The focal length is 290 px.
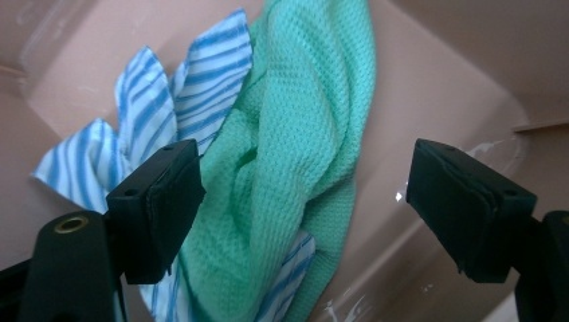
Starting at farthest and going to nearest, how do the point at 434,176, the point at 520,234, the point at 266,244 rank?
the point at 266,244 → the point at 434,176 → the point at 520,234

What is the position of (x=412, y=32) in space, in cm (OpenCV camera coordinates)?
(6.2, -6.2, 14.1)

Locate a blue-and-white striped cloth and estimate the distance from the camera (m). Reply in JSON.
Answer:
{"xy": [167, 114], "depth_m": 0.127}

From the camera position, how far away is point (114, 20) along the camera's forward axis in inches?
6.46

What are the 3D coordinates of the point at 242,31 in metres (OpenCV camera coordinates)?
(-0.020, -0.061, 0.137)

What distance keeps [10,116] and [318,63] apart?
0.546ft

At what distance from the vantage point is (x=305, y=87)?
116mm

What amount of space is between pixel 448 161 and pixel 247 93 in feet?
0.304

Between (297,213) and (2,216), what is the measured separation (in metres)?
0.116

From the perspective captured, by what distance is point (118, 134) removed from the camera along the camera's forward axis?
135 mm

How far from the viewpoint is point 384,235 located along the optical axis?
144mm

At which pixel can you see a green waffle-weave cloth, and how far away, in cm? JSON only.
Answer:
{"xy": [302, 146], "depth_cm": 11.3}

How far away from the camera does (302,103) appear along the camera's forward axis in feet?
0.378

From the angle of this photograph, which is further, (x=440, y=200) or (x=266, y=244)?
(x=266, y=244)

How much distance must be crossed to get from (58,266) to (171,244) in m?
0.027

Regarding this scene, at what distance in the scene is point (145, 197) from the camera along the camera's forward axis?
7.0 cm

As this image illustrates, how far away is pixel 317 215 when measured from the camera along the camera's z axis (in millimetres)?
134

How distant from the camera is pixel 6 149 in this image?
13.8 cm

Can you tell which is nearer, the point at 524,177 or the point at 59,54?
the point at 524,177
